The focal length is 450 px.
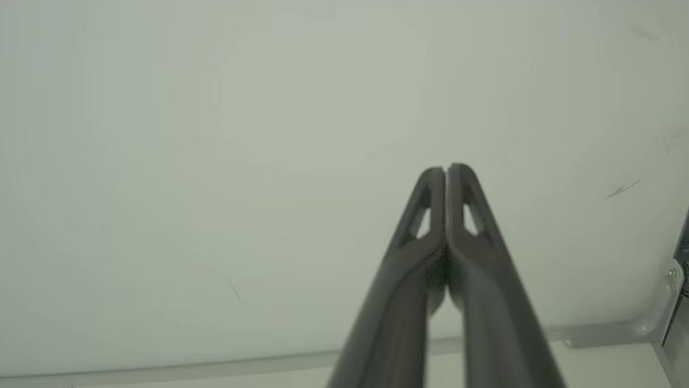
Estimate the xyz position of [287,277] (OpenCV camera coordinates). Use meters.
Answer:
(-0.093, 0.140, 0.809)

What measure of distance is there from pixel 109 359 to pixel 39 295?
20.0 centimetres

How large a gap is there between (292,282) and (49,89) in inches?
17.54

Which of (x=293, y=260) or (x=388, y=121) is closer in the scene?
(x=388, y=121)

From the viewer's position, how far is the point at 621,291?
776 millimetres

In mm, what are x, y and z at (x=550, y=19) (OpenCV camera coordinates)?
(242, -206, 489)

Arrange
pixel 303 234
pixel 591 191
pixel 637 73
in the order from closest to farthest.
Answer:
pixel 637 73 < pixel 591 191 < pixel 303 234

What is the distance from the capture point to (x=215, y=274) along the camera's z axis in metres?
0.810

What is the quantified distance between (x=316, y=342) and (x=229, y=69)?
0.572 m

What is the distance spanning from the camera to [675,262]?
676 mm

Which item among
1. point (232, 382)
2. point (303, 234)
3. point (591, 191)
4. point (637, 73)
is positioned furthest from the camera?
point (232, 382)

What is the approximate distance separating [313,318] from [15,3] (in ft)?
2.092

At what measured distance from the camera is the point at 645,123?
0.560m

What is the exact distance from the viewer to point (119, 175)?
68.5cm

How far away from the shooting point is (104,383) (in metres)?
0.970

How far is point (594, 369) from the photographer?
0.769 m

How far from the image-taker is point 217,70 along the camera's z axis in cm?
57.6

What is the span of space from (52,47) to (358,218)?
1.454 feet

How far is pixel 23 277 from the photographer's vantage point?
826mm

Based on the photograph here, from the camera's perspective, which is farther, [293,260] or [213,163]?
[293,260]

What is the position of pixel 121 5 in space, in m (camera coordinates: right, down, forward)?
(-0.246, -0.210, 0.533)

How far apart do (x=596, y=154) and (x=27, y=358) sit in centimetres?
110.8

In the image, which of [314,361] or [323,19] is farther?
[314,361]
